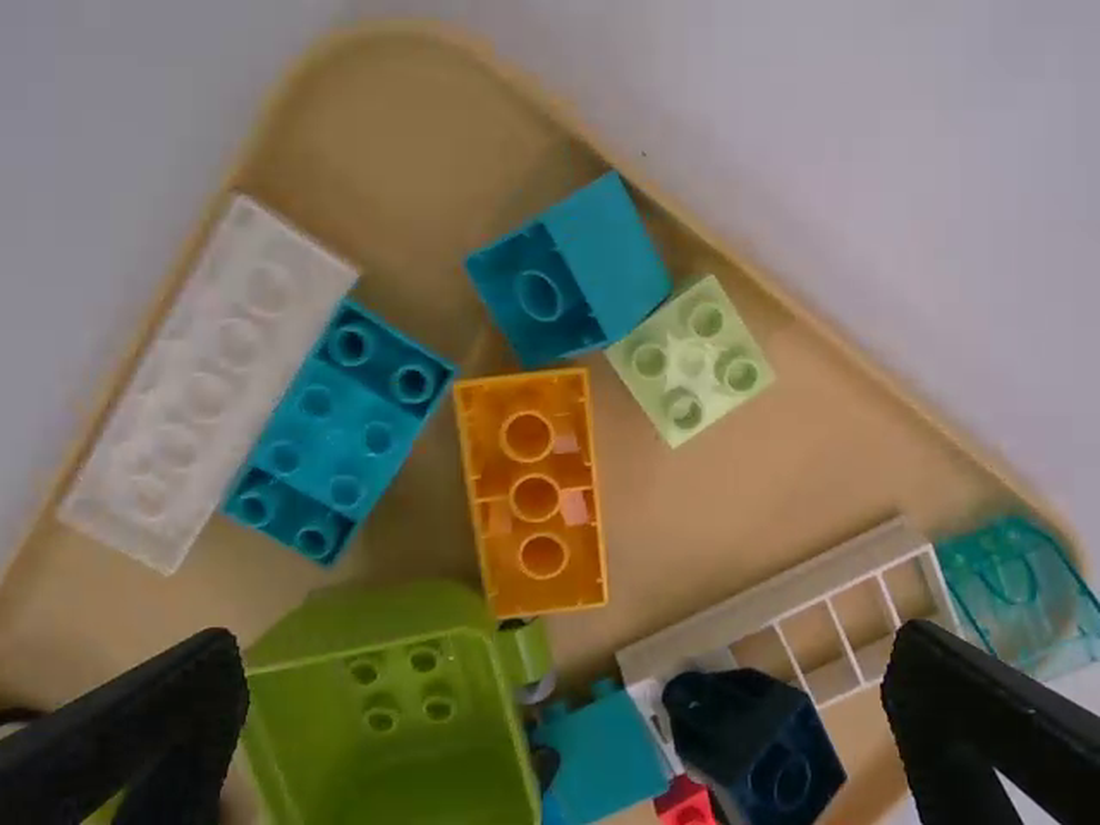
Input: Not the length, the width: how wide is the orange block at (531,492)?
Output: That'd be about 3.2 centimeters.
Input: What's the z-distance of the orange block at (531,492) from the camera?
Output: Depth: 17.4 centimeters.
